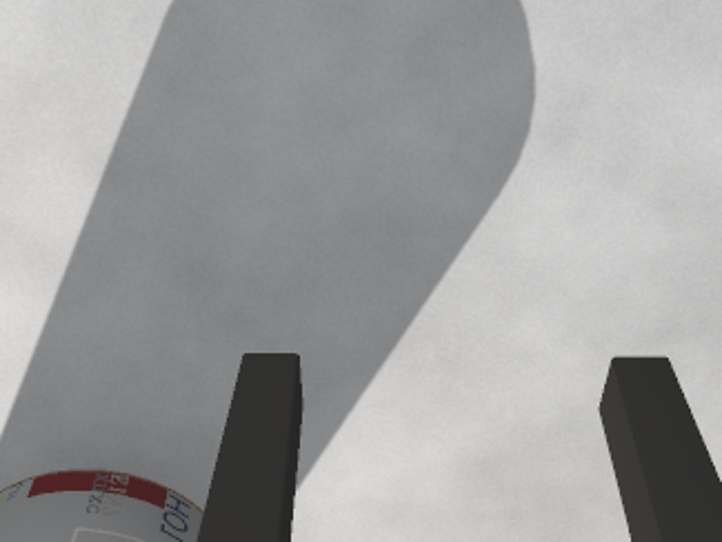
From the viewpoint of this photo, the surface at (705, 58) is 7.3 inches away.
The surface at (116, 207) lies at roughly 7.6 inches from the camera.
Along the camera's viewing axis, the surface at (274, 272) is 8.0 inches out.
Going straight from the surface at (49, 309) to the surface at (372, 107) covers 3.5 inches.
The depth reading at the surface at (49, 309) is 8.0 inches.
